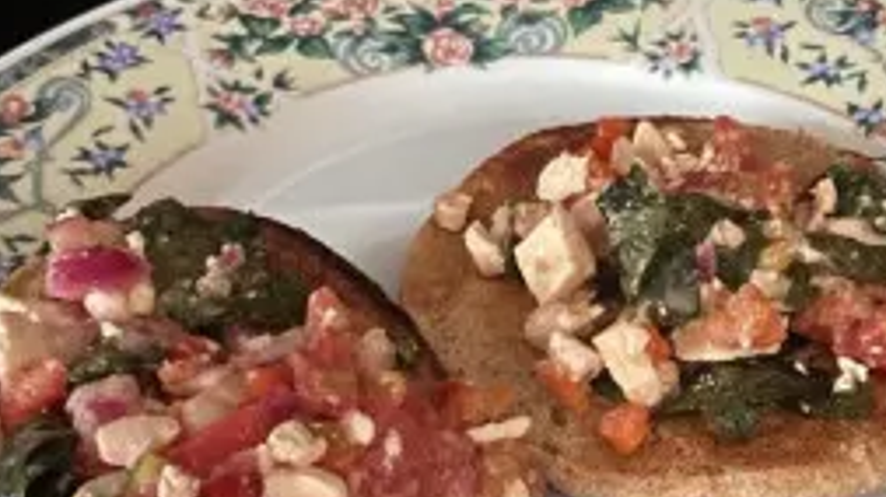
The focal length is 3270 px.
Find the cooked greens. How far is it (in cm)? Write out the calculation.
Location: (768, 393)
Opposite edges: (667, 404), (870, 386)
Size in pixels = sqrt((870 - 667)^2 + (404 - 386)^2) = 204 px
Real size: about 3.6 cm
Depth = focal length * real size / size in pixels = 3270 * 3.6 / 204 = 57.7 cm
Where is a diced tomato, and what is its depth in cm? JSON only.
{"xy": [877, 327], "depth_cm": 58.8}
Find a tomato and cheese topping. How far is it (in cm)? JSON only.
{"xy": [204, 453], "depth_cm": 54.4}
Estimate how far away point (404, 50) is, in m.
0.669
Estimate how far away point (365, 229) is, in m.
0.638
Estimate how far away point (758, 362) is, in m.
0.586
